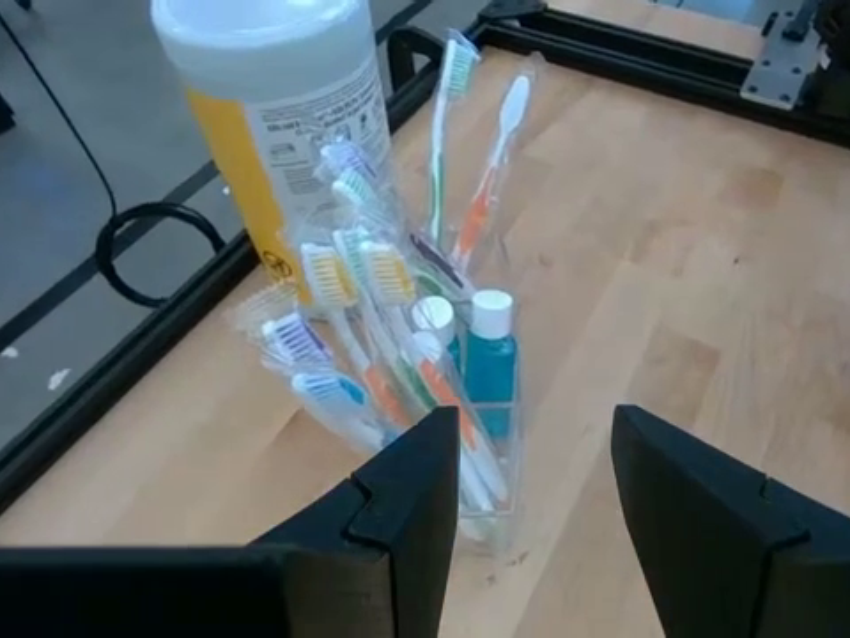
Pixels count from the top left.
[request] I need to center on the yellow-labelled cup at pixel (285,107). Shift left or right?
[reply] Left.
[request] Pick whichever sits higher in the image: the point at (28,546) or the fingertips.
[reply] The fingertips.
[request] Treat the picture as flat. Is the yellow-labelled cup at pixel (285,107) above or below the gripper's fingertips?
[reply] Above.
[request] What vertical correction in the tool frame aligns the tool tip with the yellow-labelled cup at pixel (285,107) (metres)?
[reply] 0.060 m up.
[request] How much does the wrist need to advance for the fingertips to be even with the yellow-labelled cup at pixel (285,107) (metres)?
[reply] 0.203 m.
